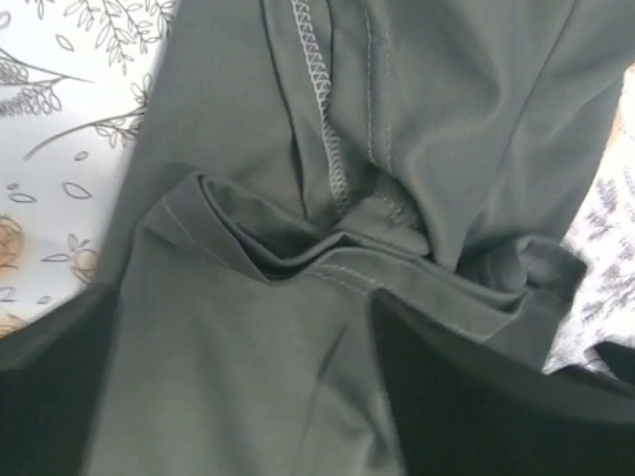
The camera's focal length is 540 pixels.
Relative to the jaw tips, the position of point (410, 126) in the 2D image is higher.
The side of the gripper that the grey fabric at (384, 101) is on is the right.
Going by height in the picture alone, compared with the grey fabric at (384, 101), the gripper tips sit lower.
